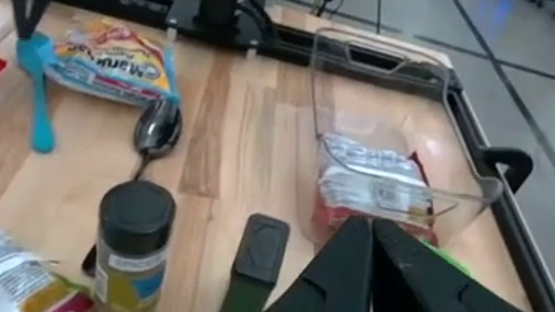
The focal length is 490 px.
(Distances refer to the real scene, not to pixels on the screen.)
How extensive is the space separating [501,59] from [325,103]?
127.71 inches

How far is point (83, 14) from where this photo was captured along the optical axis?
65.6 centimetres

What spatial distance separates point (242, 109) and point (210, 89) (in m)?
0.049

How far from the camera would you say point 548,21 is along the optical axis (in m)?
4.448

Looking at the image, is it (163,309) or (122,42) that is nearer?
(163,309)

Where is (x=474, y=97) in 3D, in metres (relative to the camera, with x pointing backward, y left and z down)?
(-2.838, -1.184, -0.353)

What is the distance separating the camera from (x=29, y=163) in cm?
44.9

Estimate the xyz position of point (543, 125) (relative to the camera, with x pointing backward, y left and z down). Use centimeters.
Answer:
(-280.3, -160.6, -18.2)

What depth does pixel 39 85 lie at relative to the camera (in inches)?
20.18

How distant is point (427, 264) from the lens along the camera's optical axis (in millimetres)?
77

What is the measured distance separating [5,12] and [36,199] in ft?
1.006

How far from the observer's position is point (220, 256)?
425 millimetres

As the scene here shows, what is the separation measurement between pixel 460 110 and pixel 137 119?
1.475 feet

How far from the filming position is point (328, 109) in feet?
2.087

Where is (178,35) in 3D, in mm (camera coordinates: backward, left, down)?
(-682, 132, -164)

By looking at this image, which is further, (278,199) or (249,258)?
(278,199)

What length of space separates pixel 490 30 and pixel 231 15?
3.700m

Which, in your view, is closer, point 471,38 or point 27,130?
point 27,130

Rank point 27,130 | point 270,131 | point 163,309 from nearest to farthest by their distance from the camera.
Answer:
point 163,309
point 27,130
point 270,131

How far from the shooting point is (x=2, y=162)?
443 millimetres

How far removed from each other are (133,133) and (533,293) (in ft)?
1.424

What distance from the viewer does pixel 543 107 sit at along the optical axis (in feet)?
9.801

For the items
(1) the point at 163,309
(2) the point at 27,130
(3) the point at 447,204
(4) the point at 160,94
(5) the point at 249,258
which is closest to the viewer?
(5) the point at 249,258
